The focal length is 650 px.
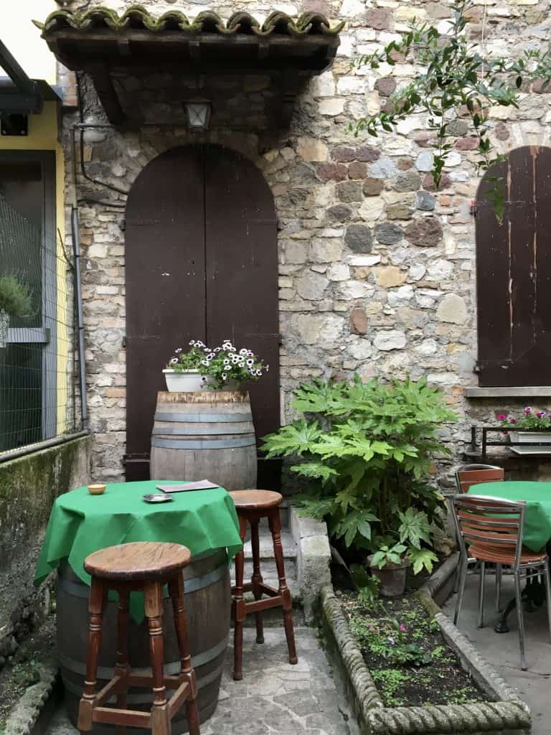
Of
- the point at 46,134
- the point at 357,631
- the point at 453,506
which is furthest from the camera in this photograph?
the point at 46,134

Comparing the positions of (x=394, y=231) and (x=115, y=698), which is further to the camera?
(x=394, y=231)

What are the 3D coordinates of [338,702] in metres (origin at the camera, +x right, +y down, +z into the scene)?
(0.27, 1.46, 2.82)

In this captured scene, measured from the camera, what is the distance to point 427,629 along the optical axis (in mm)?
3318

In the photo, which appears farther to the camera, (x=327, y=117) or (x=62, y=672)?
(x=327, y=117)

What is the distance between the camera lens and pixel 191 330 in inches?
200

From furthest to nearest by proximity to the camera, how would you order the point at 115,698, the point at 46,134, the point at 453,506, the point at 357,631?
the point at 46,134, the point at 453,506, the point at 357,631, the point at 115,698

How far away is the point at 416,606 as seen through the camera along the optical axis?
12.0 ft

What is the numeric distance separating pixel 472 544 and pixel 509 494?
38 cm

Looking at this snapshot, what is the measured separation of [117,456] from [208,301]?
1.40 metres

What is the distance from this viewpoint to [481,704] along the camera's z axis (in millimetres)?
2357

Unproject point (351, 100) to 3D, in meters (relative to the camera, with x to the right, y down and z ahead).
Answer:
(0.62, -2.18, 5.28)

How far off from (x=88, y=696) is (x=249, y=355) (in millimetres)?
2744

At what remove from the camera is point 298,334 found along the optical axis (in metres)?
5.17

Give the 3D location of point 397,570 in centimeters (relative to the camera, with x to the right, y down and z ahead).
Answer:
(73, 121, 385)

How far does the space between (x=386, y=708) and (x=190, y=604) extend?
2.73ft

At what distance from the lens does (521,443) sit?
507 cm

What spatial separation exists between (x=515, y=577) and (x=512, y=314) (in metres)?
2.50

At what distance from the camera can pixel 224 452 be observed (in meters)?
4.00

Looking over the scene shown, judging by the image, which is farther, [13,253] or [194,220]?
[194,220]

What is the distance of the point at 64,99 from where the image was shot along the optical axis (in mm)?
5102

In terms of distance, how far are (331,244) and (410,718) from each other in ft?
12.1

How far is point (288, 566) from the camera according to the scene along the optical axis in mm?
4086
